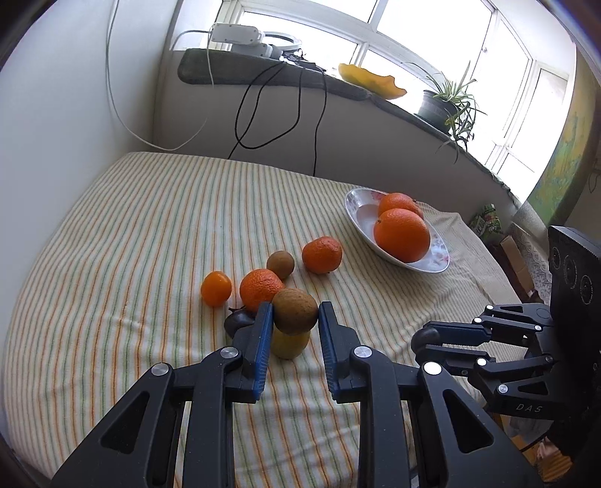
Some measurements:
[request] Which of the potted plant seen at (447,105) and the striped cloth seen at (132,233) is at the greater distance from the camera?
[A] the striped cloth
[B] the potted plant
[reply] [B] the potted plant
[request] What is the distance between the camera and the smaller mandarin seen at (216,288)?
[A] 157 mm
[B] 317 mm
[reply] [A] 157 mm
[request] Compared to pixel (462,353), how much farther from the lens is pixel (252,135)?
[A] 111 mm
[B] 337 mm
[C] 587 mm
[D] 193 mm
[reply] [B] 337 mm
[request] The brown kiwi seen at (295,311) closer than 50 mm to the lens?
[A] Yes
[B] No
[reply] [B] No
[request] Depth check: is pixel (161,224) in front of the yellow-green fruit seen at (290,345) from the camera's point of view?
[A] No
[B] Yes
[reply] [A] No
